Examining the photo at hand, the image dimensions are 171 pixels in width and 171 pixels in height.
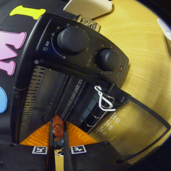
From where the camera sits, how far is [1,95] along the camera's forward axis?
455mm

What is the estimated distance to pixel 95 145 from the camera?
0.069 m

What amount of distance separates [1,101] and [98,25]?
84.3cm

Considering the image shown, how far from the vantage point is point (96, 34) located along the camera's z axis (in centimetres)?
10.2

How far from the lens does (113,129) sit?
0.163 meters

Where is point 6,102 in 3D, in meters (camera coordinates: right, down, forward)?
(-0.594, 0.161, 0.485)

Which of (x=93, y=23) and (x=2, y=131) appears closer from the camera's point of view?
(x=93, y=23)

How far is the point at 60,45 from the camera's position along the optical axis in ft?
0.278

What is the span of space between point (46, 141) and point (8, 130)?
0.864 m

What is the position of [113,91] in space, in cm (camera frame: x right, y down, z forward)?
(4.9, 1.1, 15.0)

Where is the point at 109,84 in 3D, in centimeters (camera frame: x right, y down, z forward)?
(4.2, -0.2, 15.3)

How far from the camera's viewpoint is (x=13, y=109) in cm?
9.4

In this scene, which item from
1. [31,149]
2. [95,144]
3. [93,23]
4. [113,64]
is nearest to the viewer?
[31,149]

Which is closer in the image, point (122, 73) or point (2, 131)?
point (122, 73)

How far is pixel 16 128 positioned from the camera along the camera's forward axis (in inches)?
4.28

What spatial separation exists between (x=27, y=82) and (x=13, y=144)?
0.085 metres

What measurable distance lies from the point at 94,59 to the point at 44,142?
0.129 metres

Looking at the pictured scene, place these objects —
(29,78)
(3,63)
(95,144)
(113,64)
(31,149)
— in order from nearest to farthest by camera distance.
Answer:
(31,149) → (95,144) → (29,78) → (113,64) → (3,63)

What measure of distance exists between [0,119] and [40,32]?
872 mm

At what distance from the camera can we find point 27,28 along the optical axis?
0.418m

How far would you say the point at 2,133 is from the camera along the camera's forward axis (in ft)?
1.524

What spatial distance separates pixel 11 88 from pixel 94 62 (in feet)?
2.149

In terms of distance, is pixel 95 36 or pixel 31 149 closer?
pixel 31 149
